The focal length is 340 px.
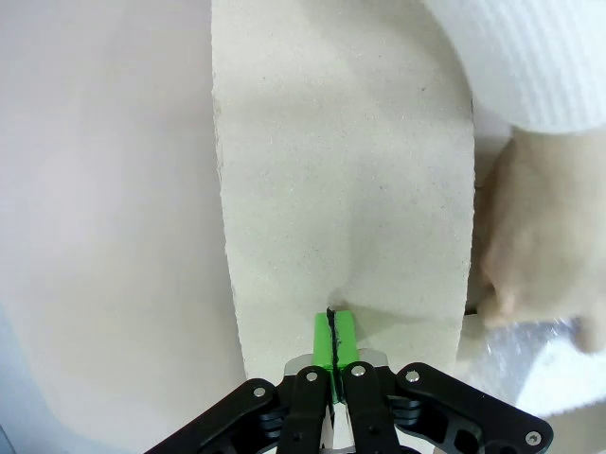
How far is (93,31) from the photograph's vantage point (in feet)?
0.726

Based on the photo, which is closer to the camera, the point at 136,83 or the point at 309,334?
the point at 309,334

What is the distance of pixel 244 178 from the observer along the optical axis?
142mm

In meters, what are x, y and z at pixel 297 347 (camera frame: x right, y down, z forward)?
(-0.001, 0.057, 0.159)

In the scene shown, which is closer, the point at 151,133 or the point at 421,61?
the point at 421,61

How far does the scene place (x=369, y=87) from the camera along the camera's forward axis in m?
0.126

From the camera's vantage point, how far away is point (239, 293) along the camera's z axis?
0.156m

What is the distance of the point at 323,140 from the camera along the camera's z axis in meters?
0.134

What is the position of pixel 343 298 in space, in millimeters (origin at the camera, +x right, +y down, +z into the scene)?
(19, 30, 150)

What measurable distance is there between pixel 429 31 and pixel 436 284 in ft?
0.357

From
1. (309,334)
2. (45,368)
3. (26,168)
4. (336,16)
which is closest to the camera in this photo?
(336,16)

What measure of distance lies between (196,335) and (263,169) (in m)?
0.197

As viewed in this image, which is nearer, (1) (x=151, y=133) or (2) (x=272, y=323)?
(2) (x=272, y=323)

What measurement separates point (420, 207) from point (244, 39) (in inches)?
4.02

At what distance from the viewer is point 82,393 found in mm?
327

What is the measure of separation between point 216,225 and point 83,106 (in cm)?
16.0

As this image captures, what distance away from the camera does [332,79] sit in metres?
0.127

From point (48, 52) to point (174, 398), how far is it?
366 millimetres

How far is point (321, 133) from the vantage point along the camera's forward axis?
0.134 meters

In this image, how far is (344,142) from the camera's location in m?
0.133

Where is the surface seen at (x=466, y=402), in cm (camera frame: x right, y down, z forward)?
(4.7, 4.9, 8.1)

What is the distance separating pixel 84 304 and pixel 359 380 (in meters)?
0.303

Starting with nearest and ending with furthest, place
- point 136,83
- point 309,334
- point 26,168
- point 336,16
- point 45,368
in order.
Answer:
1. point 336,16
2. point 309,334
3. point 136,83
4. point 26,168
5. point 45,368
